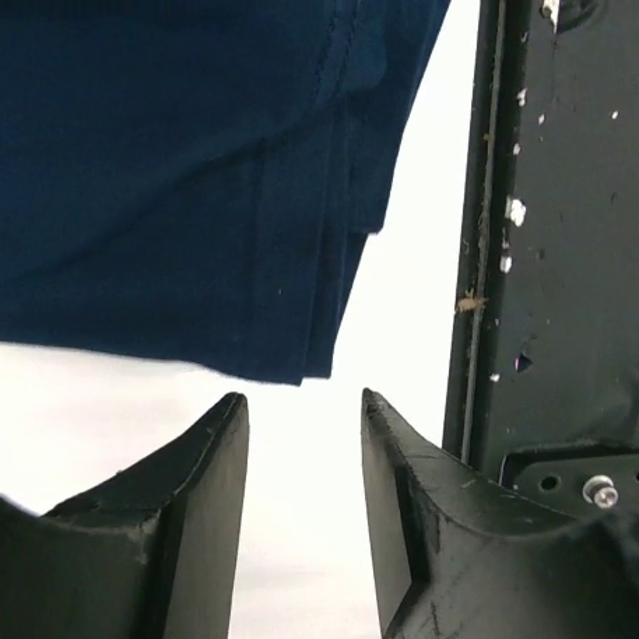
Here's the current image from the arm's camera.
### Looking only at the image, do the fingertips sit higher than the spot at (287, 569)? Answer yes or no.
Yes.

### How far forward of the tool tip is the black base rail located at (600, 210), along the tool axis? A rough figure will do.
Still 7 centimetres.

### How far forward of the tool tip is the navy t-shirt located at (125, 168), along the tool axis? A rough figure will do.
Still 7 centimetres.

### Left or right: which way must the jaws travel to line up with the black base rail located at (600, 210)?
From what I can see, right.

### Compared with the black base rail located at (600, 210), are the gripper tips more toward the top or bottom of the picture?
The gripper tips are closer to the bottom edge than the black base rail located at (600, 210).

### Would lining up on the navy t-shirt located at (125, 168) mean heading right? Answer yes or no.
no

